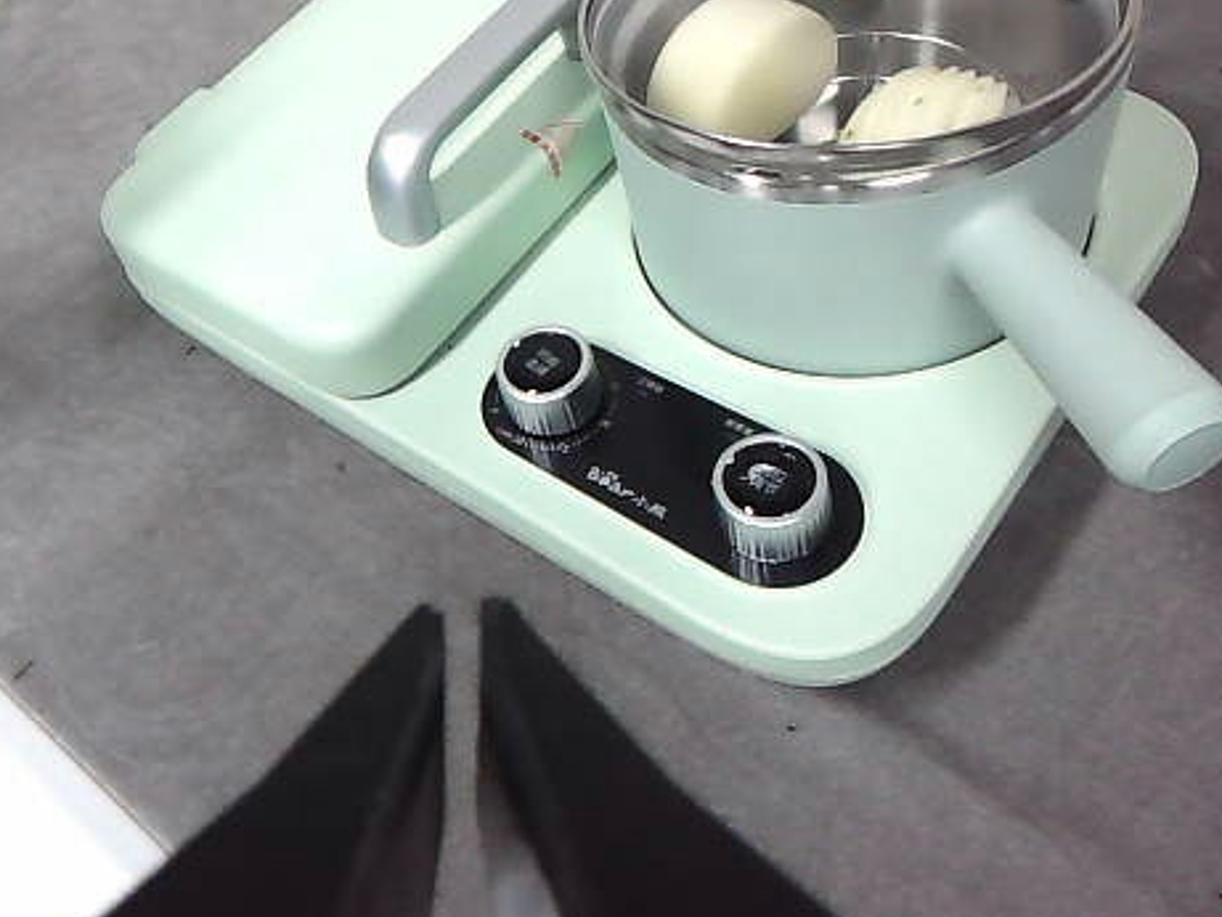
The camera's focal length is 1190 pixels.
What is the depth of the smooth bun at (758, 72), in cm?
41.1
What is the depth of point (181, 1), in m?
0.73
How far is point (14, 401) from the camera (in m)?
0.55
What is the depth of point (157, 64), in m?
0.69
